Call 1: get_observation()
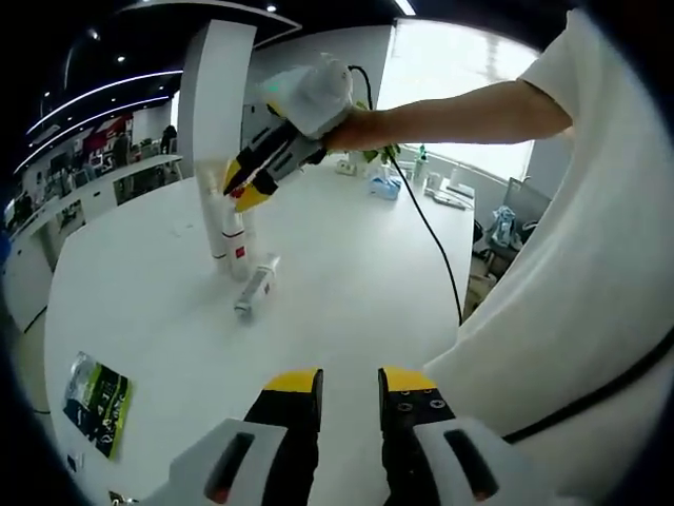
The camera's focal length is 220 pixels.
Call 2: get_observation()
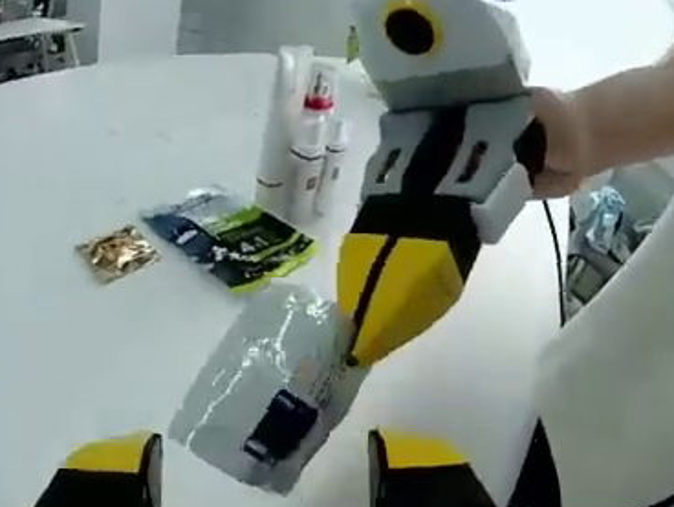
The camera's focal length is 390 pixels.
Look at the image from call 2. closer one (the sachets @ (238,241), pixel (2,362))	pixel (2,362)
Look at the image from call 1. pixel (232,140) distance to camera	221.4 cm
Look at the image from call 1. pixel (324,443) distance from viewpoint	16.0 cm
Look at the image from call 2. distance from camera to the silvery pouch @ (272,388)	10.2 cm
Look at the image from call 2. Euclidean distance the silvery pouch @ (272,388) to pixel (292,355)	1.1 cm
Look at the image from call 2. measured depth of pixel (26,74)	222.3 cm
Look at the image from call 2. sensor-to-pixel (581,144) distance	17.7 cm
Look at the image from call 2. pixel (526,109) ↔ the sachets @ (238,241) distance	29.2 cm
